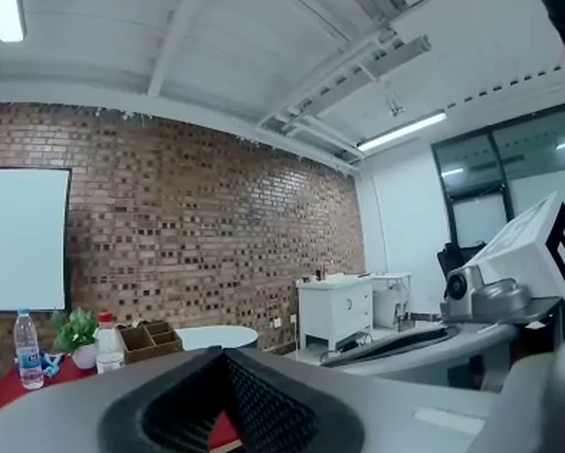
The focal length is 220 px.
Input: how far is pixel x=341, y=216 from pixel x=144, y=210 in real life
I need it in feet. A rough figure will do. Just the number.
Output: 10
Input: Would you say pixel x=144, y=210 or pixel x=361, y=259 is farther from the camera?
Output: pixel x=361, y=259
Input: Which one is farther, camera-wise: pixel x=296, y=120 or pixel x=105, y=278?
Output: pixel x=296, y=120
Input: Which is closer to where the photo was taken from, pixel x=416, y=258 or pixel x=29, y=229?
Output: pixel x=29, y=229
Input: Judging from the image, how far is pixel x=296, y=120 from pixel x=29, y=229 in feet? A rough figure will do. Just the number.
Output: 9
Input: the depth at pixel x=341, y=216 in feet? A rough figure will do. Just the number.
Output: 12
